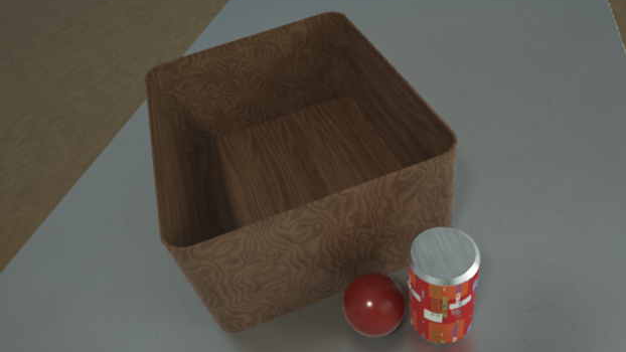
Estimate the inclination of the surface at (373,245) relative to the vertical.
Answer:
0°
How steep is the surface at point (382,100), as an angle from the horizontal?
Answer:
90°
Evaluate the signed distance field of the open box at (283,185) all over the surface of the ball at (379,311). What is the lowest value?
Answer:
1.5 cm
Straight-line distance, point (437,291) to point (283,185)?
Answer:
33.4 cm
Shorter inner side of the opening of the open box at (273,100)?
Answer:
30.5 cm
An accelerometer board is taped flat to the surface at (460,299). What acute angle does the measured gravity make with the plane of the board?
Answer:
0°
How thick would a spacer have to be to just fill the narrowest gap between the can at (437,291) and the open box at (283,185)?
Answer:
4.1 cm
